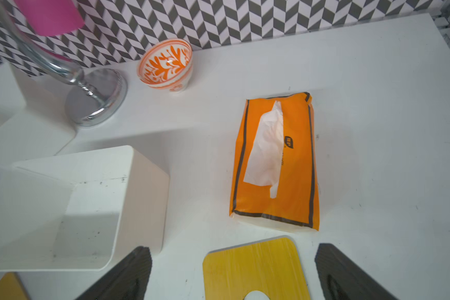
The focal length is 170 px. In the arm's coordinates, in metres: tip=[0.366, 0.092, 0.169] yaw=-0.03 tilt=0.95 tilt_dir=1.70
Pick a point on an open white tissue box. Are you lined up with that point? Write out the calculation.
Open white tissue box: at (144, 194)
Where the gripper would land, going straight down: (246, 248)
Offset right in the image ~ -0.124 m
Offset up in the image ~ 0.057 m
Image right, in the arm's axes = (cos(yaw), sin(yaw)) = (cos(-0.03), sin(-0.03)) = (1.000, -0.030)
Image up, in the arm's axes = (-sin(yaw), cos(yaw)) = (0.030, 1.000)
Move = offset right * image right + offset up * image up = -0.124 * (1.000, -0.030) + 0.057 * (0.030, 1.000) = (-0.122, 0.061) m
New position = tip + move = (0.366, 0.092) + (-0.122, 0.061) = (0.244, 0.153) m
Length of the move = sqrt((-0.122)**2 + 0.061**2) = 0.136 m
Lined up (within 0.02 m)? 0.136 >= 0.02, so no
